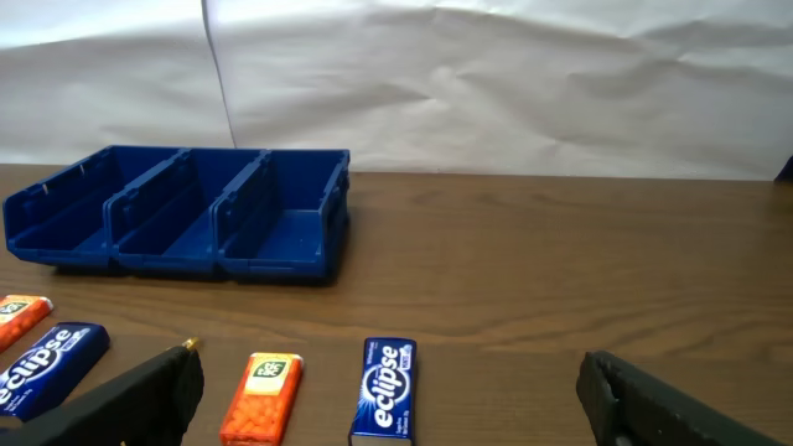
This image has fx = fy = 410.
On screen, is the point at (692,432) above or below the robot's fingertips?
below
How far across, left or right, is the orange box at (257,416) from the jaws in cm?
8.7 cm left
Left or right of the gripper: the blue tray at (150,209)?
left
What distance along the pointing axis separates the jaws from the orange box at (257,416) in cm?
roughly 9.0 cm
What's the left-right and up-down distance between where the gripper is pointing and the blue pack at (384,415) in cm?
0.7 cm left; 13.5 cm down
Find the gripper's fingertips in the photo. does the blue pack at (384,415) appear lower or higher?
lower
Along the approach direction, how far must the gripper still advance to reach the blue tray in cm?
roughly 28.9 cm
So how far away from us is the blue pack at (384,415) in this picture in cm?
roughly 23.6 cm
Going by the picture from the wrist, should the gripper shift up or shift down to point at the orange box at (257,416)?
down
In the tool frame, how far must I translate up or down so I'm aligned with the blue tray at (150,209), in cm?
10.4 cm down
